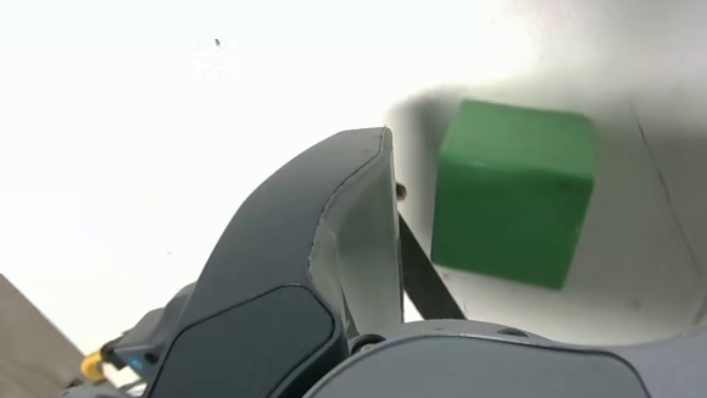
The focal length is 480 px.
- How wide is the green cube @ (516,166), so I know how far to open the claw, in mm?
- ~39 mm
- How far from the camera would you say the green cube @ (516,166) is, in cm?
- ~12.4 cm
